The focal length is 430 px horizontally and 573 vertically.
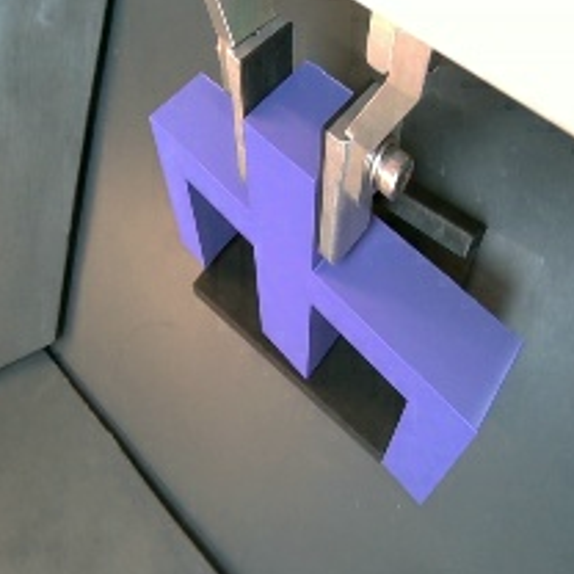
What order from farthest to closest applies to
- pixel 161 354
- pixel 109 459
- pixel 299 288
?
pixel 109 459 → pixel 161 354 → pixel 299 288

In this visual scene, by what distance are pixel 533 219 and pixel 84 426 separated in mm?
336

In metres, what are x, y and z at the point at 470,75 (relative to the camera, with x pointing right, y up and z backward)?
(0.081, 0.070, -0.191)

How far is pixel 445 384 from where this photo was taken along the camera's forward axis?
131 mm

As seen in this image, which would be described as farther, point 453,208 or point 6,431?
point 6,431

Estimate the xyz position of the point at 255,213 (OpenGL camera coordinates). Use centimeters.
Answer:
(-1.2, 2.0, -15.9)

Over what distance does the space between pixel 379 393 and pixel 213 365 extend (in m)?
0.12

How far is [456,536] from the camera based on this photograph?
0.713 ft

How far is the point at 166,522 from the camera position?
31.4 centimetres

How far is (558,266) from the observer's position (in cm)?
18.2

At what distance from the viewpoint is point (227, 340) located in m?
0.28

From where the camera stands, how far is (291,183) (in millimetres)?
132

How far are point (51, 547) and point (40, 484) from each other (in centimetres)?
4.0

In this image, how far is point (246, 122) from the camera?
0.446 ft

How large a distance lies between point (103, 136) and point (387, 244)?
0.25 metres

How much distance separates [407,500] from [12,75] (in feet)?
1.07

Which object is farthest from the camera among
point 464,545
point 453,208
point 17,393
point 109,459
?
point 17,393

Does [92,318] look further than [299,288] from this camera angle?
Yes

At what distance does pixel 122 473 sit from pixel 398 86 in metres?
0.31

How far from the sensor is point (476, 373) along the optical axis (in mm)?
133

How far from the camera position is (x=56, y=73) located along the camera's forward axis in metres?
0.29

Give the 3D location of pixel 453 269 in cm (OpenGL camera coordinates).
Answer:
(7.4, 0.6, -19.3)

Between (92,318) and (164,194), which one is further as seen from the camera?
(92,318)
